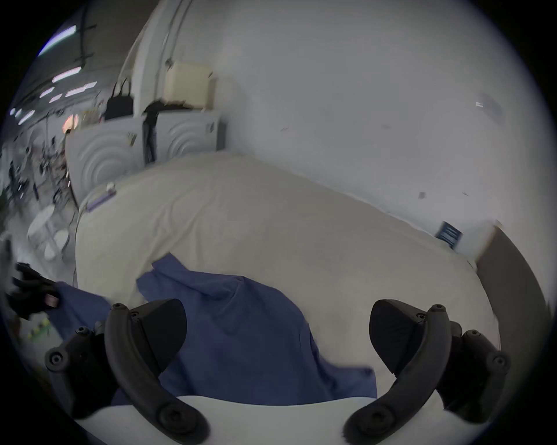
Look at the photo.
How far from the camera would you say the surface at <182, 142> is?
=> about 100.7 centimeters
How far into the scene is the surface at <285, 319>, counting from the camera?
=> about 24.5 centimeters
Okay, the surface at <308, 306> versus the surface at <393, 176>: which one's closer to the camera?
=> the surface at <308, 306>
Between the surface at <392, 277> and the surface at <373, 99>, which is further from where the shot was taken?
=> the surface at <373, 99>
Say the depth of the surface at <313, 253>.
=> about 42.6 centimeters
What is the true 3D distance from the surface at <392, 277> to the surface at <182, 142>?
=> about 143.7 centimeters
